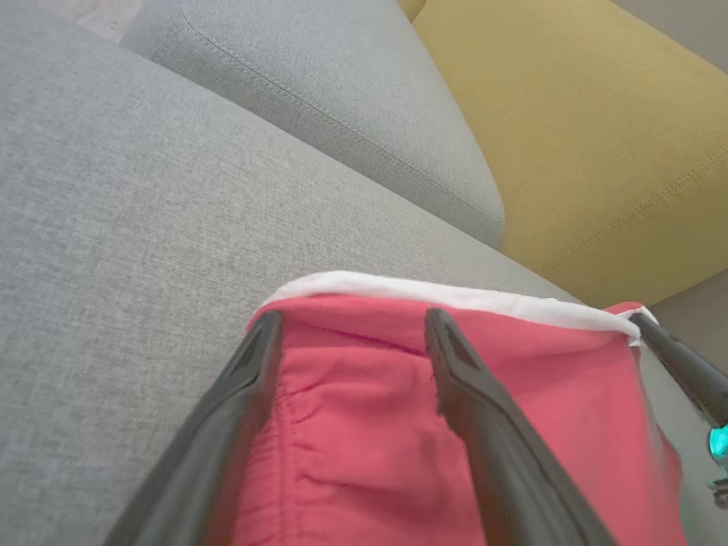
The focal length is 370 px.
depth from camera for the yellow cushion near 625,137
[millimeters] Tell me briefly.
In camera coordinates, the yellow cushion near 625,137 has a depth of 555 mm.
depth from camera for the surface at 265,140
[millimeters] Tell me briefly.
In camera coordinates, the surface at 265,140 has a depth of 227 mm.
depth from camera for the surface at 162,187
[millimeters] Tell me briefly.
In camera coordinates, the surface at 162,187 has a depth of 148 mm.
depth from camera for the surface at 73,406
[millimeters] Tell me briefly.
In camera coordinates, the surface at 73,406 has a depth of 87 mm.
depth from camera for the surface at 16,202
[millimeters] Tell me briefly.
In camera coordinates, the surface at 16,202 has a depth of 109 mm.
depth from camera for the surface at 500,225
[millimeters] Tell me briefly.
In camera coordinates, the surface at 500,225 has a depth of 594 mm.
